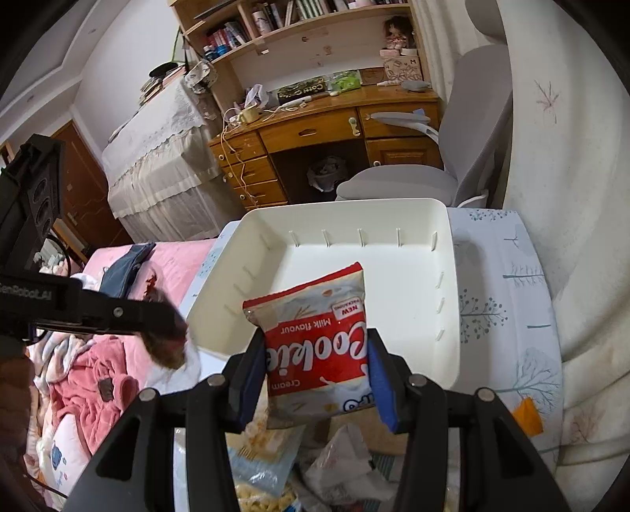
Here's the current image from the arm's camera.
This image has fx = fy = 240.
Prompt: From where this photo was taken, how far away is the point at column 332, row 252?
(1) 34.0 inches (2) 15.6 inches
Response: 2

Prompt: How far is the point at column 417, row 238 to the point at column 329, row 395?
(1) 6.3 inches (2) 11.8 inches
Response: 2

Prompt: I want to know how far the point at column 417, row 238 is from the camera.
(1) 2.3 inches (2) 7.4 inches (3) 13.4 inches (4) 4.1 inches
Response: 3

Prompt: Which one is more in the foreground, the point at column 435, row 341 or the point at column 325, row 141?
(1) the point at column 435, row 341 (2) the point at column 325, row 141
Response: 1

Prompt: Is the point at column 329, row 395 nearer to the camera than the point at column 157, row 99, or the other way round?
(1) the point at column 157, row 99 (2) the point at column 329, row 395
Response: 2

